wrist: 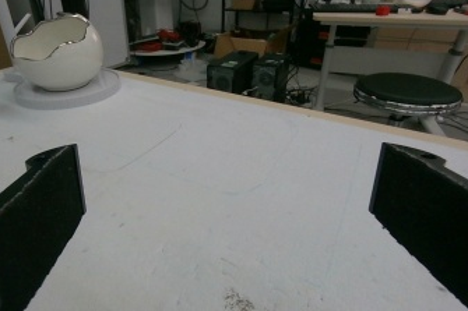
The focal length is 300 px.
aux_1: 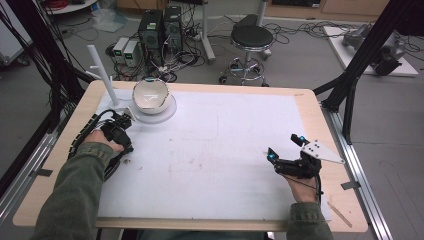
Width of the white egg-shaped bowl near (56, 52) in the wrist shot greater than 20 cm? No.
